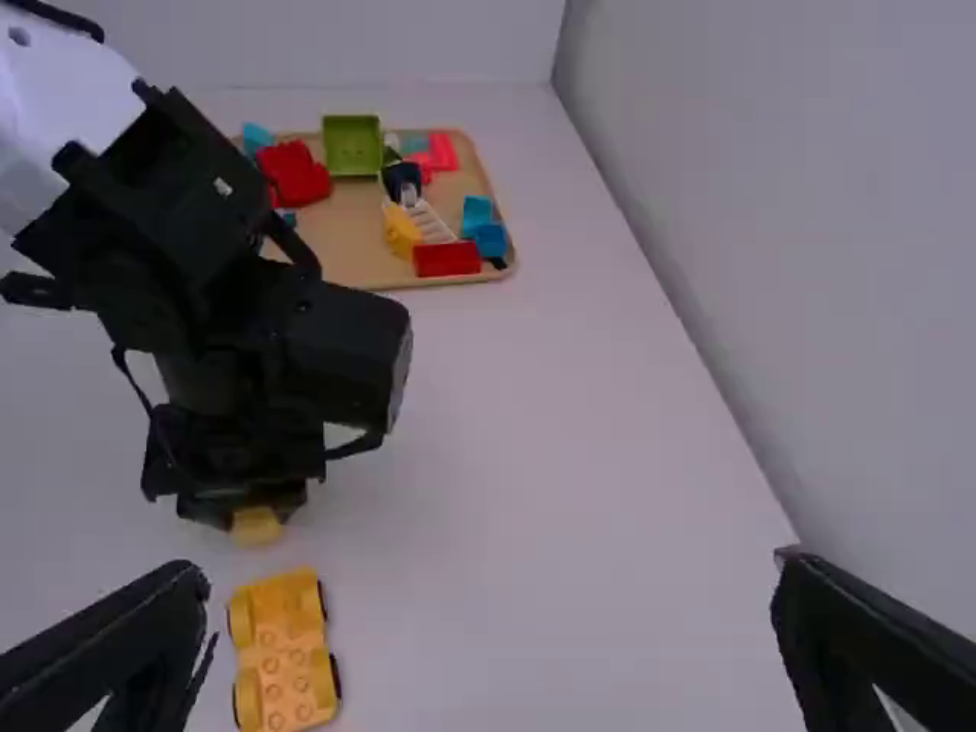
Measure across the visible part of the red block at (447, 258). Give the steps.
Physical size ≈ 6.6 cm
Edge pixels: (413, 261), (479, 256)
Size in pixels = √((479 - 413)² + (261 - 256)²) = 66 px
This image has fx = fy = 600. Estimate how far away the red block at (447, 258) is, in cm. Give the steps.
Distance from the camera = focal length × physical size / size in pixels = 600 × 6.6 / 66 = 60.0 cm
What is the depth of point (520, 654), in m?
0.409
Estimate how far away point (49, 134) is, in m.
0.190
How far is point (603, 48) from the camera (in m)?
0.762
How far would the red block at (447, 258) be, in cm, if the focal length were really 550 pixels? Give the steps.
Distance from the camera = focal length × physical size / size in pixels = 550 × 6.6 / 66 = 55.0 cm
